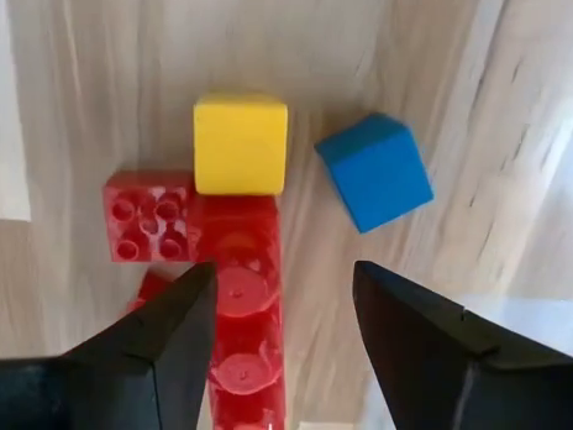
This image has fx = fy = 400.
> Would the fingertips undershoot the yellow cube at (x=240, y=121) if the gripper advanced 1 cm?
yes
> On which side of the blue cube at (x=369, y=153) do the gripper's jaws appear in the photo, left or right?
left
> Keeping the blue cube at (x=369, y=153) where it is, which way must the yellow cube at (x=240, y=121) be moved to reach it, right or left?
right
